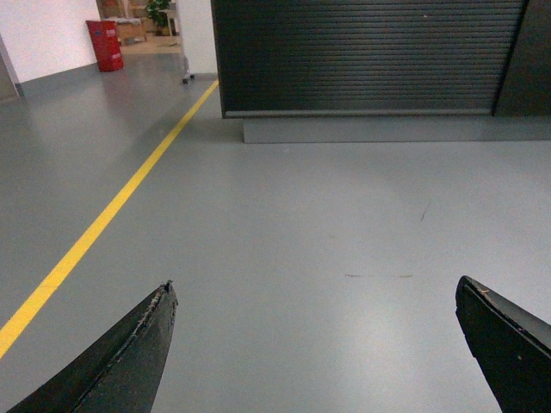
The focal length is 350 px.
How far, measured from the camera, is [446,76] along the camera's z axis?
5.288ft

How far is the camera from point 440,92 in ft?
5.395

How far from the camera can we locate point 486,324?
0.084 metres

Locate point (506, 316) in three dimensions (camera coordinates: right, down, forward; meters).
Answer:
(0.051, 0.023, 0.078)

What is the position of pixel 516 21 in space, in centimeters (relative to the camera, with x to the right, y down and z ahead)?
(101.7, -84.3, 150.4)

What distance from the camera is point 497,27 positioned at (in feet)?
5.004

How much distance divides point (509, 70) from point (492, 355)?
1907 millimetres

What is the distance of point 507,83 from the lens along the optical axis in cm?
159.9

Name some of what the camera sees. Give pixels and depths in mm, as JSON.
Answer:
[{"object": "checkout", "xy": [362, 55], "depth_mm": 1578}]

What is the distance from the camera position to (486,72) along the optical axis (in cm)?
160.5

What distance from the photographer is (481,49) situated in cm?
156.5

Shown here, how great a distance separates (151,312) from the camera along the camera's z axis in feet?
0.277
